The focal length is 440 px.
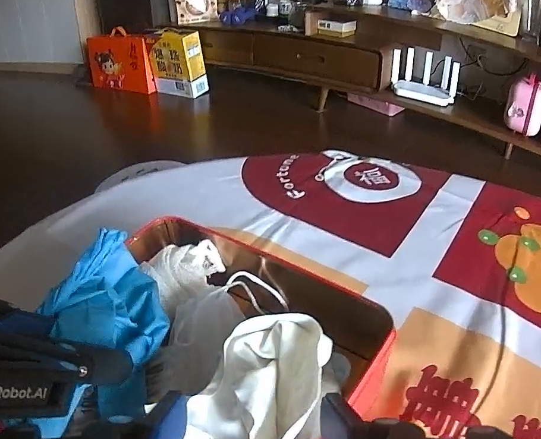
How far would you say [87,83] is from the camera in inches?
97.03

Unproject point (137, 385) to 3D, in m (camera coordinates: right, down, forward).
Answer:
(-0.069, 0.084, 0.211)

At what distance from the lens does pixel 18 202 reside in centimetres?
145.4

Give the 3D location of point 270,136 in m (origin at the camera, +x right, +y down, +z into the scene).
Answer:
(0.000, -0.321, 1.699)

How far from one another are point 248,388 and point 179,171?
0.354 metres

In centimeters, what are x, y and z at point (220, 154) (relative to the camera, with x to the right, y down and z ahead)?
(-17.8, -24.0, 159.8)

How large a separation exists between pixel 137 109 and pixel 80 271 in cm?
196.4

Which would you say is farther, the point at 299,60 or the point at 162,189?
the point at 299,60

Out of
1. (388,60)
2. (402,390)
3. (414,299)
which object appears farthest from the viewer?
(388,60)

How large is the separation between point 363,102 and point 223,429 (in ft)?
6.215

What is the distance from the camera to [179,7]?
1.961 m

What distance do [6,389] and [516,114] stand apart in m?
1.641

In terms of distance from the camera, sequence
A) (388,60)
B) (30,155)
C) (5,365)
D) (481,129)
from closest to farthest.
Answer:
(5,365) → (481,129) → (388,60) → (30,155)

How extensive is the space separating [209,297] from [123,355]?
2.88 inches

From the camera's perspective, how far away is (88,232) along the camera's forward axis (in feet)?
1.351

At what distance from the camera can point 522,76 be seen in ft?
4.755

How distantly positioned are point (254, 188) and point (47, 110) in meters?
2.189

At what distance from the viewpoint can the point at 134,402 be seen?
204 millimetres

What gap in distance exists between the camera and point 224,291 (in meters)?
0.271

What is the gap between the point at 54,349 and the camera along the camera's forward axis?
15.0 cm

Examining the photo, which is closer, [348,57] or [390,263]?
[390,263]

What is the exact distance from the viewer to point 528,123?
1360mm
